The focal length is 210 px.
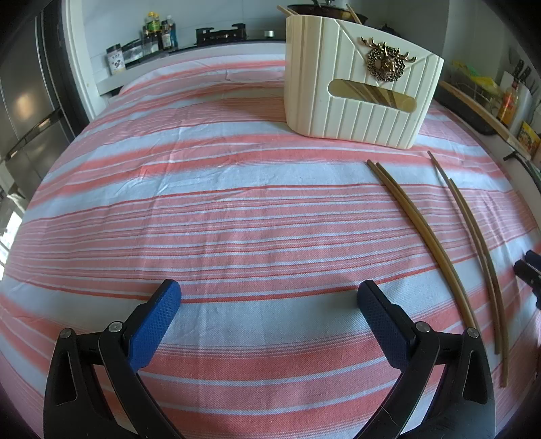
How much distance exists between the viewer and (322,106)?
6.59 inches

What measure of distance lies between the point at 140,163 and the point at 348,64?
0.215 m

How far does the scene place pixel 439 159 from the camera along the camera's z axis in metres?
0.191

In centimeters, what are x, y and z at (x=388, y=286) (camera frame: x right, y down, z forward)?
(7.3, 3.8, 10.8)

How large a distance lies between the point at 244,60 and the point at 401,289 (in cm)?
55.5

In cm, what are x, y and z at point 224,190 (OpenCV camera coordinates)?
(-3.3, -2.5, 15.2)

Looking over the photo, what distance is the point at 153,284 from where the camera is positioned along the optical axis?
10.9cm

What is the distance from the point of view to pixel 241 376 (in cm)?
8.2

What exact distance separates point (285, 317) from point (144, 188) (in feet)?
0.492

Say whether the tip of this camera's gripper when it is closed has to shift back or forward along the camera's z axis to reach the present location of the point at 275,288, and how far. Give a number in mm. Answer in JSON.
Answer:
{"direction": "back", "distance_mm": 20}

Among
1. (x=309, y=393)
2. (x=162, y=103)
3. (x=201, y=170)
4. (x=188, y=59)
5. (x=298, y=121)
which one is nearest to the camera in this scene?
(x=309, y=393)

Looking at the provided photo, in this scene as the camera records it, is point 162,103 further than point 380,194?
Yes

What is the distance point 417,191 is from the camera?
155 millimetres

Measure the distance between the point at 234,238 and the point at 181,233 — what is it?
0.037 meters

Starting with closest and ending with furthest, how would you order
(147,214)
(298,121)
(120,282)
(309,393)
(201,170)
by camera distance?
(309,393)
(120,282)
(147,214)
(201,170)
(298,121)

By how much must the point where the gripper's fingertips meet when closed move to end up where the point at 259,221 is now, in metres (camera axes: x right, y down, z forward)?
(-0.006, -0.036, 0.006)

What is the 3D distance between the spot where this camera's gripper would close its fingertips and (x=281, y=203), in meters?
0.052

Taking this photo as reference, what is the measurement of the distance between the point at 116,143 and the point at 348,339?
31.5 centimetres

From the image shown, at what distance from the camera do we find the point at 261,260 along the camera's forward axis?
0.120 m

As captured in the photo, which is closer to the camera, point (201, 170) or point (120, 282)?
point (120, 282)

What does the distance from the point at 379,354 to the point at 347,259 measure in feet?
0.202

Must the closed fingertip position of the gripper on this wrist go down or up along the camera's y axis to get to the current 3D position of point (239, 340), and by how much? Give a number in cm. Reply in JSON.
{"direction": "down", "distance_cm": 2.5}

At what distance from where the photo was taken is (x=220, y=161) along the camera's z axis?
0.172 metres

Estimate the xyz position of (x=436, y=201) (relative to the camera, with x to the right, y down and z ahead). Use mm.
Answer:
(158, -21, 150)

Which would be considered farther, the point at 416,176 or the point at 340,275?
the point at 416,176

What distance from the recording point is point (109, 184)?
160 millimetres

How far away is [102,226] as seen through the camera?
0.133m
